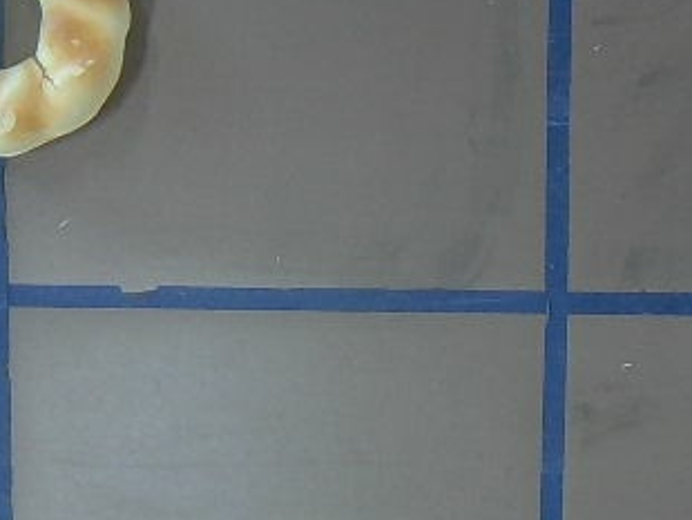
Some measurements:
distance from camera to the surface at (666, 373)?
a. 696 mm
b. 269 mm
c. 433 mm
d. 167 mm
c
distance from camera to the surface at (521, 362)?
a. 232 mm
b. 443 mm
b
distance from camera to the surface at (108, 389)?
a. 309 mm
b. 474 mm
b
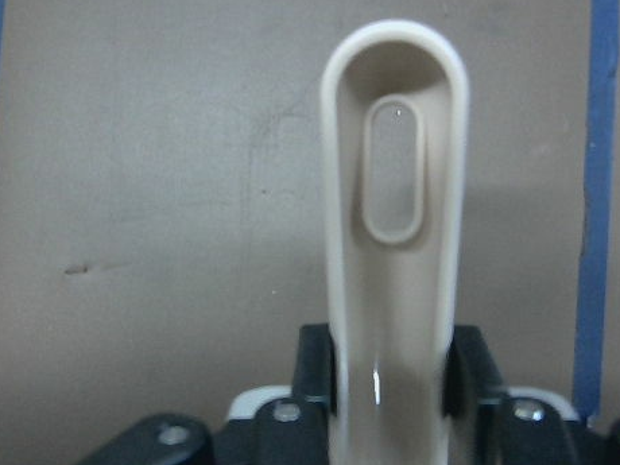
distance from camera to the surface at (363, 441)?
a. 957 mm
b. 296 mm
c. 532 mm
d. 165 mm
d
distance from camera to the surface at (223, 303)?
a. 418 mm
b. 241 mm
b
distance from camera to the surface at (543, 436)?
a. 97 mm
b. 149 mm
a
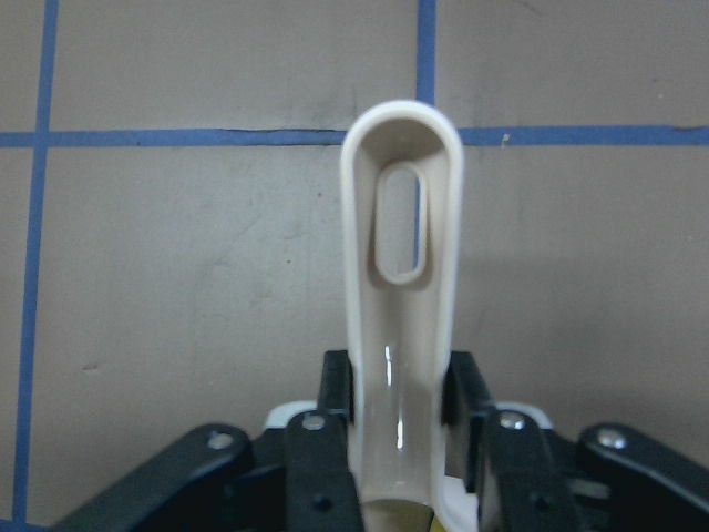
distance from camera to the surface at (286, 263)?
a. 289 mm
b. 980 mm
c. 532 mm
a
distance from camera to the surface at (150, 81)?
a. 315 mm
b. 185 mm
a
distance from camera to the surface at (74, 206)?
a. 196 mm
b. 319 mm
b
